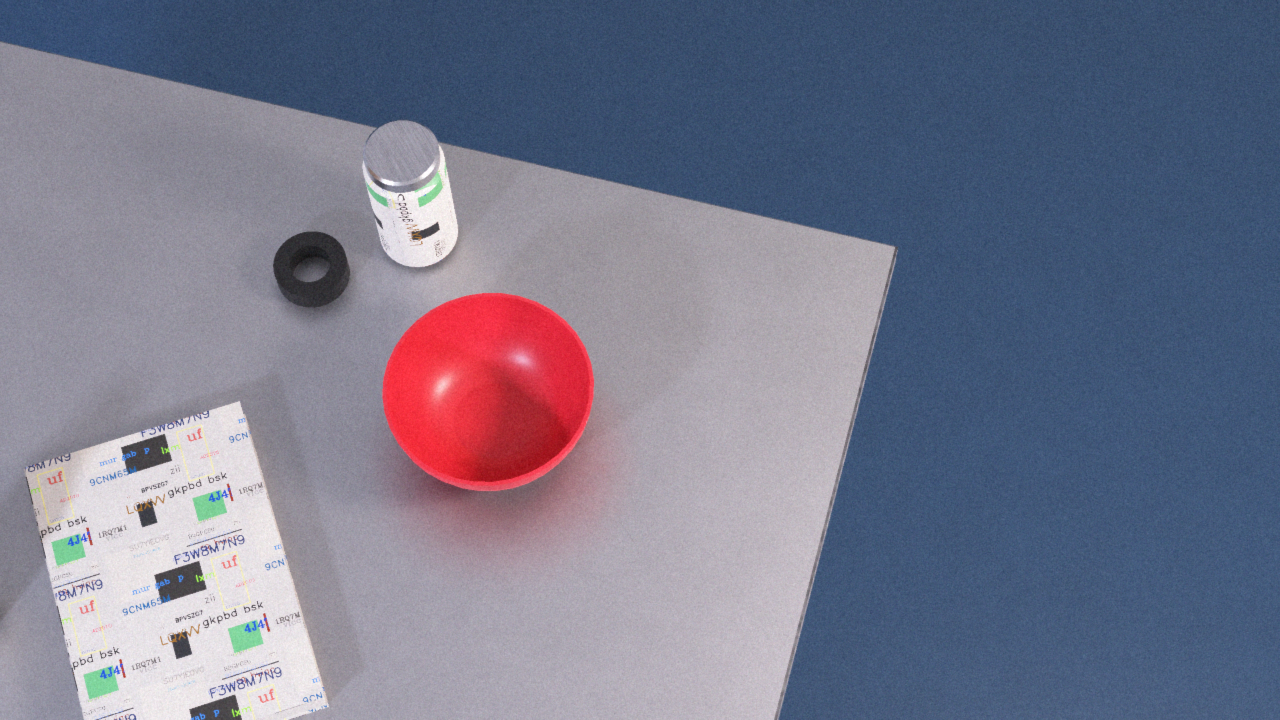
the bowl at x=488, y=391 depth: 1.81 metres
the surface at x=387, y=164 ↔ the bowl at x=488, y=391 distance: 0.19 metres
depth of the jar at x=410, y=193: 1.76 metres
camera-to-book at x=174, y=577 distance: 1.73 metres
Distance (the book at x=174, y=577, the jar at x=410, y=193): 0.33 metres
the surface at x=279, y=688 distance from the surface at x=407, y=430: 0.22 metres
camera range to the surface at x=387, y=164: 1.75 metres
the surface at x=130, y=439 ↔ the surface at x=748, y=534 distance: 0.47 metres
